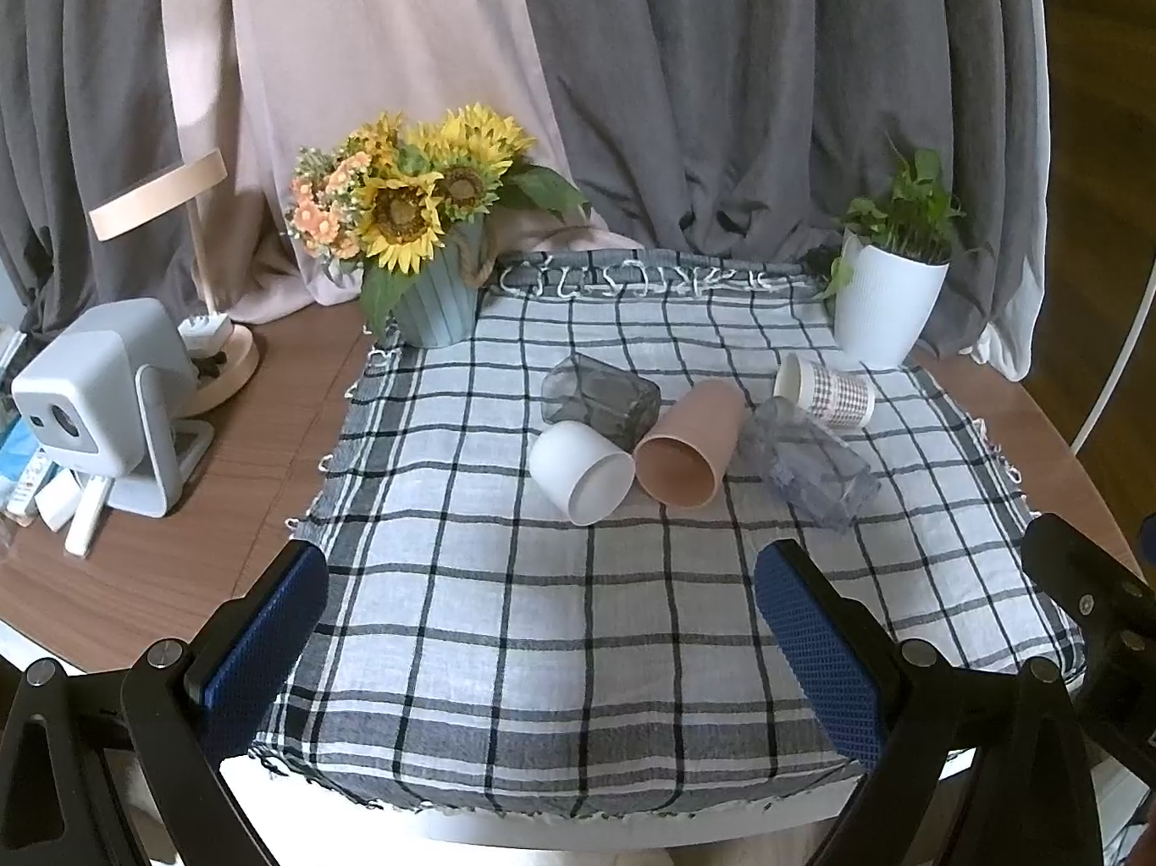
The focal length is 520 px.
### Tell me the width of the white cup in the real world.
85 millimetres

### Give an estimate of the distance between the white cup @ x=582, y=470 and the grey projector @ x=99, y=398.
408 millimetres

